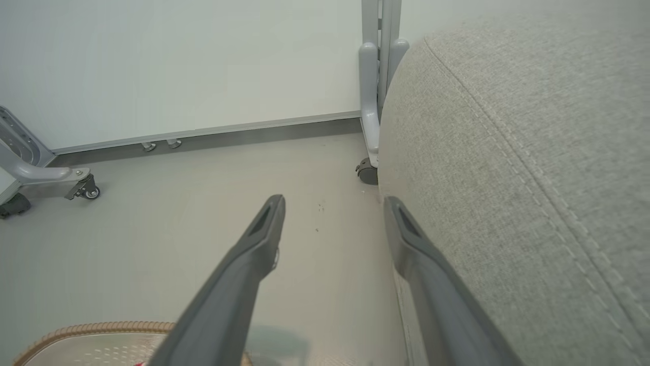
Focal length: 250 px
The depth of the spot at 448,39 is 237 mm.
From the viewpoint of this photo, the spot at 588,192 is 101 mm away.
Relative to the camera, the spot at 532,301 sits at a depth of 100 mm.
